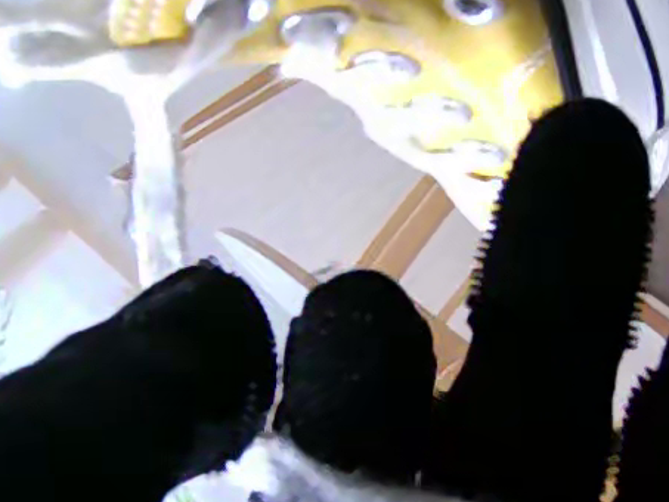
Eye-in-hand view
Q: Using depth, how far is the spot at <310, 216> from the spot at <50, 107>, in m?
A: 0.193
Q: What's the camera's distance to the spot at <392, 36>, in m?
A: 0.116
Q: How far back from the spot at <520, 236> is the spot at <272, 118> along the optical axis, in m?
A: 0.395
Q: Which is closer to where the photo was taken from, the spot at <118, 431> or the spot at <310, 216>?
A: spot at <118, 431>
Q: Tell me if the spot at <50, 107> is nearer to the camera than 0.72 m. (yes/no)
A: Yes.
